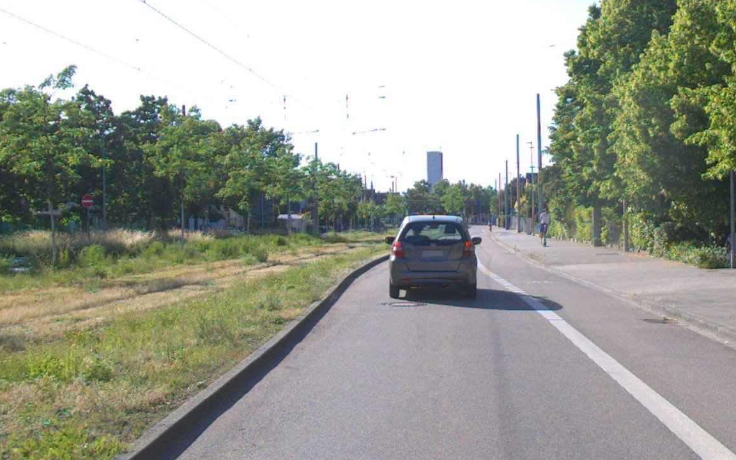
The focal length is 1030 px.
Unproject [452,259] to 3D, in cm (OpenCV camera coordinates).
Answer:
(152, 50, 1848)

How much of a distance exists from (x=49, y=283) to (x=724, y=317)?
59.9 ft

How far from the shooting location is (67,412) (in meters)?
7.61

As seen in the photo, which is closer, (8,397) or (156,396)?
(156,396)

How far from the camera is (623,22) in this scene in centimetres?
3597

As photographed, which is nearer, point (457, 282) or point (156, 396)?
point (156, 396)

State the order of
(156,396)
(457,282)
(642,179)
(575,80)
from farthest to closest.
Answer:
(575,80)
(642,179)
(457,282)
(156,396)

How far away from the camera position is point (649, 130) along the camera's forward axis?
94.9ft

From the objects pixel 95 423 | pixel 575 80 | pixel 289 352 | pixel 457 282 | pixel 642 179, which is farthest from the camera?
pixel 575 80

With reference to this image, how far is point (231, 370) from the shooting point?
9386 mm

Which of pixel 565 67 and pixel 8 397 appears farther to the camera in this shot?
pixel 565 67

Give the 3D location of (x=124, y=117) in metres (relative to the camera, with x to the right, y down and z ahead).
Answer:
(-17.57, -7.85, 77.14)

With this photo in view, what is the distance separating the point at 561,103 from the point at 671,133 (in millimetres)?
16061

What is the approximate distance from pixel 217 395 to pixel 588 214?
48.4 m

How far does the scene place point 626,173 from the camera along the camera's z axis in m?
31.2

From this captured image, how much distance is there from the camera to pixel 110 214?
75762 mm

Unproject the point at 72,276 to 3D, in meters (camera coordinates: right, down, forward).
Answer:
(-7.93, 1.18, 28.85)

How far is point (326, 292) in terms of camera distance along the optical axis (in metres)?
18.9

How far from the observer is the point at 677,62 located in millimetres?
28433

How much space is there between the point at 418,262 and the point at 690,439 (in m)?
11.6

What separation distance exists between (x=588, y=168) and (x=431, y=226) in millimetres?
21130

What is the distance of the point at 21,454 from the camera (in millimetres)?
6364

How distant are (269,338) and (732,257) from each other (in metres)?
19.6
